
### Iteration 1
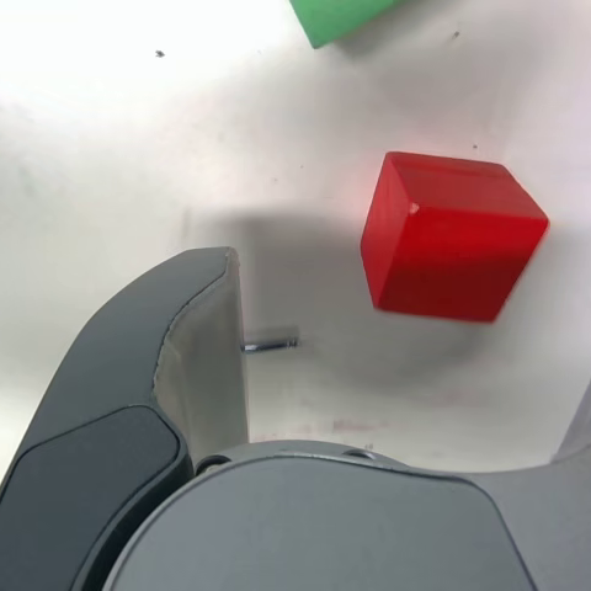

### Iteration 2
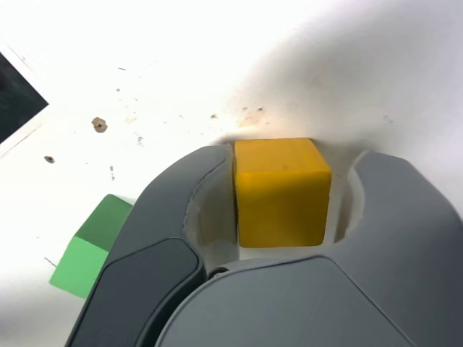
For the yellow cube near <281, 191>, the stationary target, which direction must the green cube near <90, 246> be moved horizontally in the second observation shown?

right

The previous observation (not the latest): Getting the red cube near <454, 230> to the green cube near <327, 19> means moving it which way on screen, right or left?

left

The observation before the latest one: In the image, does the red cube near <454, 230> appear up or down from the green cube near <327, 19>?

down

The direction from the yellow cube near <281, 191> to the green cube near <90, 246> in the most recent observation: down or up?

down

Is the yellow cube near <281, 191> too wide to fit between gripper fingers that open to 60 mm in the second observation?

no

